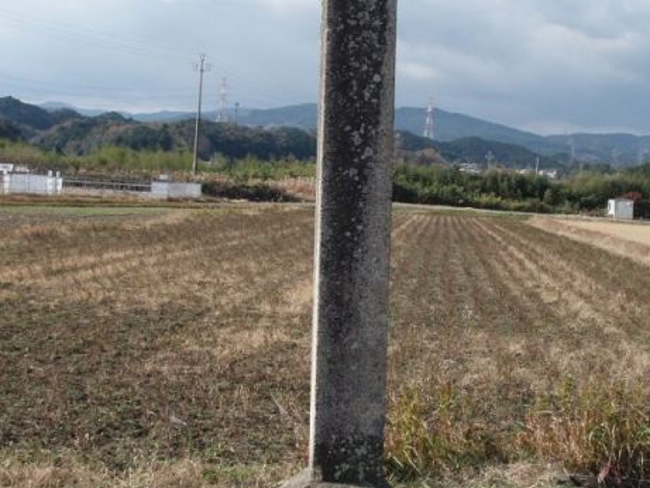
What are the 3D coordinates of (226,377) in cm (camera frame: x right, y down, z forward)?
(-108, 146, 938)

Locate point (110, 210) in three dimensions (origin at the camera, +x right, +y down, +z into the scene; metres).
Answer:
(-12.58, -1.95, 50.23)

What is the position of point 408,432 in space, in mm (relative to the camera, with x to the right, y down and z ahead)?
(505, 1142, 5222)

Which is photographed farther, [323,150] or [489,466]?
[489,466]

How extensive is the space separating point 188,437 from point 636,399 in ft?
11.5

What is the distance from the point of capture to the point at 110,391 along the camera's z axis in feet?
27.9

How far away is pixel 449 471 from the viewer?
4796 millimetres

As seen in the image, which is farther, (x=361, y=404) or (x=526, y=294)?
(x=526, y=294)

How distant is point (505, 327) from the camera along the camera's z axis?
14.0 meters

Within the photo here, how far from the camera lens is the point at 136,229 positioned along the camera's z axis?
111ft

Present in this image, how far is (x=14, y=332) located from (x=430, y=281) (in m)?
11.2

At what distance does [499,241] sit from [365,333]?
34.5 m

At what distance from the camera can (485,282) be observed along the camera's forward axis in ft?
68.5

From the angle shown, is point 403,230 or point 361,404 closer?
point 361,404

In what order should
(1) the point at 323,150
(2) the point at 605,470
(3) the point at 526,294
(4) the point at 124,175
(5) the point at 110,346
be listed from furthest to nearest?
(4) the point at 124,175
(3) the point at 526,294
(5) the point at 110,346
(2) the point at 605,470
(1) the point at 323,150

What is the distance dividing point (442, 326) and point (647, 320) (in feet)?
14.1

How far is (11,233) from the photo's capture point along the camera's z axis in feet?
93.2

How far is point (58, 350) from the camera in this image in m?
10.5

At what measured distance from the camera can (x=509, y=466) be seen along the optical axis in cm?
482

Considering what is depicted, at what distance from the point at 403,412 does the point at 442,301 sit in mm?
11761

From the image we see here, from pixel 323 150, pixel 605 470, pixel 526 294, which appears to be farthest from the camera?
pixel 526 294

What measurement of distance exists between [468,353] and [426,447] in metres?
6.39

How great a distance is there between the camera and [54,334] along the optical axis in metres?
11.6
